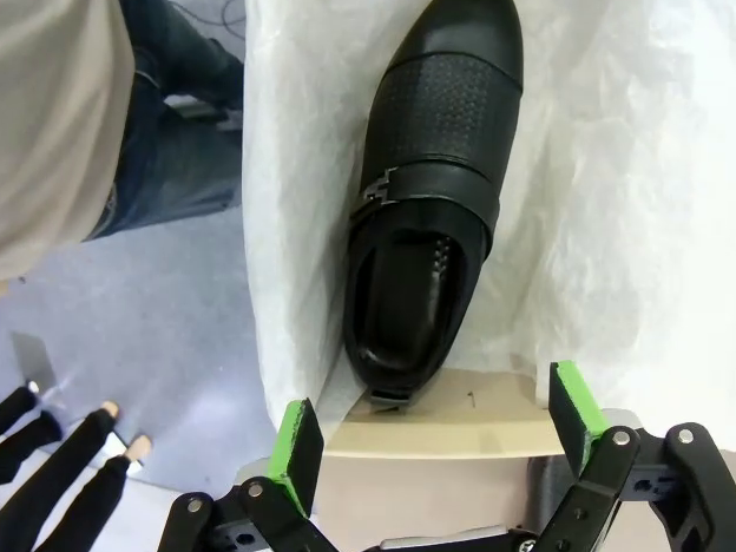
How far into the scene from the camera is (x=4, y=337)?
1601 mm

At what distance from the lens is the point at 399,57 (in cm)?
23.9

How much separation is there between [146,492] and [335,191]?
217.2 cm

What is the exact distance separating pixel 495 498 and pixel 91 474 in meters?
2.057

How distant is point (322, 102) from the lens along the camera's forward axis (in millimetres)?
211

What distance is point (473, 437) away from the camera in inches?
9.24

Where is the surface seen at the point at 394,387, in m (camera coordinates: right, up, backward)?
(0.015, -0.064, -0.242)

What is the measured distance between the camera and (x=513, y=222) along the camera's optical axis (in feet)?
0.970

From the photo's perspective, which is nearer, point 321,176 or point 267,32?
point 267,32

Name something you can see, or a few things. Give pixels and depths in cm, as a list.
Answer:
- shoe (429, 197): 20.5 cm

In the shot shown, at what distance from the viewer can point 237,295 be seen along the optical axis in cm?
134.2

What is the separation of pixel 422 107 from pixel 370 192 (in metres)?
0.054

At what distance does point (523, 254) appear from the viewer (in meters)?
0.302

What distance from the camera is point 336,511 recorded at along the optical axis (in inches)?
15.97

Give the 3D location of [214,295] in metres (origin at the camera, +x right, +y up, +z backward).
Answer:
(-0.508, -0.063, -1.353)

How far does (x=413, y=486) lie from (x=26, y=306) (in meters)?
1.956

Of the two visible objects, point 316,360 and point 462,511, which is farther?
point 462,511

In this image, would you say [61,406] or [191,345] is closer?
[191,345]
